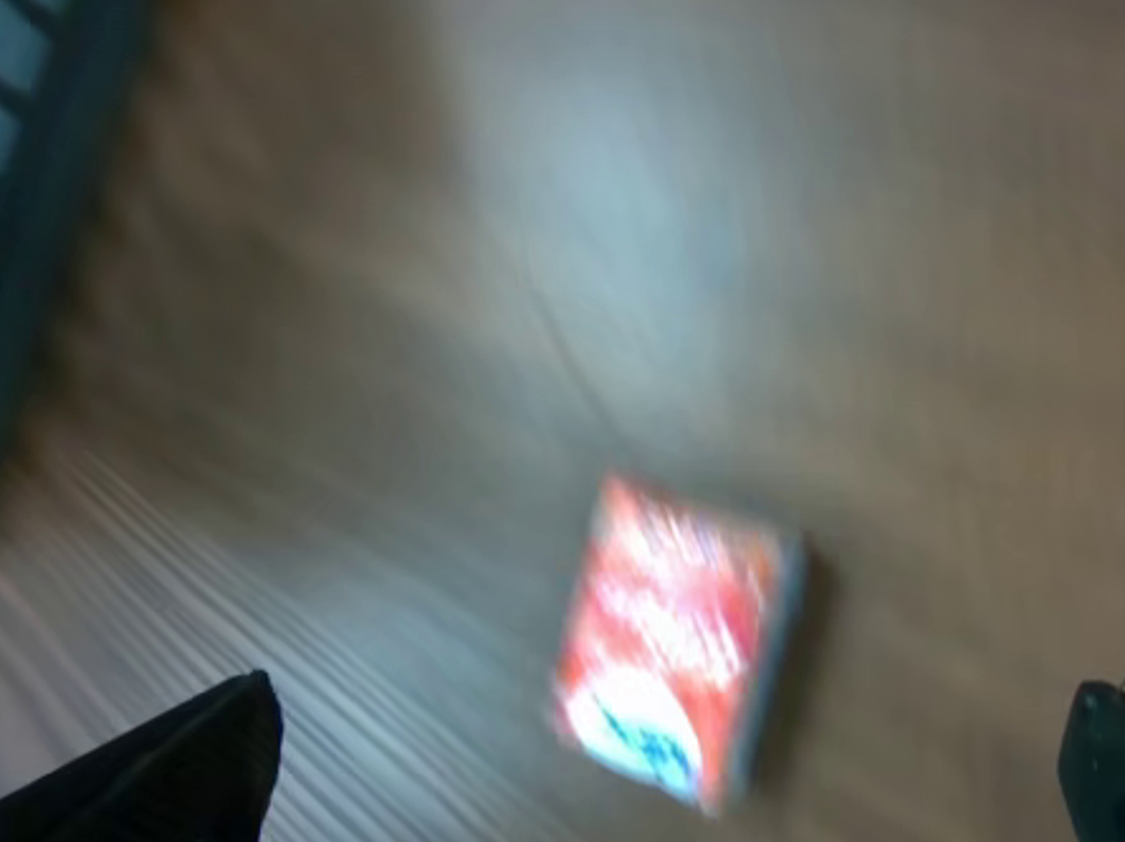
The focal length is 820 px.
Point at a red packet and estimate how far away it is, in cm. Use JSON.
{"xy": [691, 575], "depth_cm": 21.7}
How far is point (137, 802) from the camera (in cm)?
7.0
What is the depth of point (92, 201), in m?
0.38
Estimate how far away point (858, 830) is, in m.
0.22
